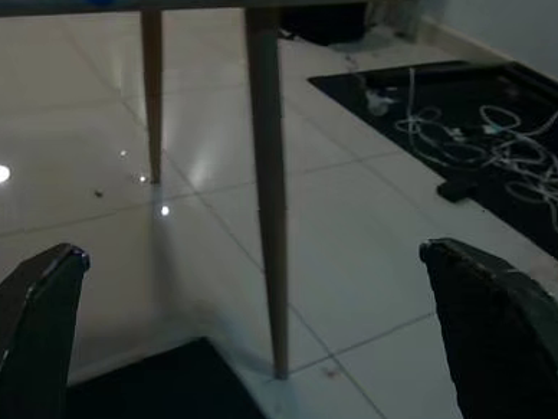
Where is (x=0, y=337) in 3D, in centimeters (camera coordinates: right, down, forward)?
(-3.7, 1.7, 7.5)

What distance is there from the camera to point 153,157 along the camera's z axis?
1.407 meters

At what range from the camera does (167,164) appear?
157.4 centimetres

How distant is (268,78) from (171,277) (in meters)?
0.584

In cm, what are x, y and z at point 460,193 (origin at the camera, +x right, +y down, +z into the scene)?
(49.9, -4.5, 168.3)

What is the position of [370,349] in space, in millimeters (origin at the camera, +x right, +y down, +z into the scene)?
(175, 270, 1177)

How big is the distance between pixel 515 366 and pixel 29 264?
0.075 metres

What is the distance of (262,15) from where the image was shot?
74.6 cm

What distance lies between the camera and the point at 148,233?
1331 mm

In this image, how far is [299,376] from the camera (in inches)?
42.91

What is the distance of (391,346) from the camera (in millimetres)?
1196

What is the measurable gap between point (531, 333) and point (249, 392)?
1.003 metres

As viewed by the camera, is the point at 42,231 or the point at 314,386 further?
the point at 42,231

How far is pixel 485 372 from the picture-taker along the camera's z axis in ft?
0.304

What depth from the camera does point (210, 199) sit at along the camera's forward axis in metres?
1.477

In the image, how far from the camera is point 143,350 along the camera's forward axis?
106.3 centimetres

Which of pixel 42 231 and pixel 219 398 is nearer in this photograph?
pixel 219 398

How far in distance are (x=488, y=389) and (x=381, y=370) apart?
1.094m

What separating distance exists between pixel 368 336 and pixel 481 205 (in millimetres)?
663

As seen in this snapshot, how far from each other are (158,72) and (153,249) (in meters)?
0.387
